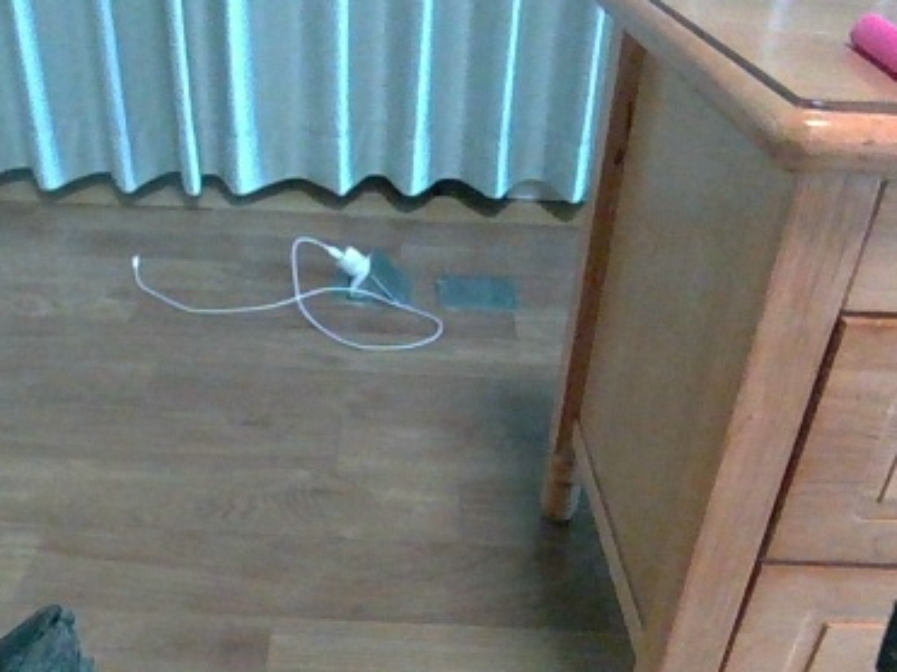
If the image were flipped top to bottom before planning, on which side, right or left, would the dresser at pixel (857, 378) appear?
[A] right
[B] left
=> A
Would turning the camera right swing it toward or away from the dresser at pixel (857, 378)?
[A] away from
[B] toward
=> B
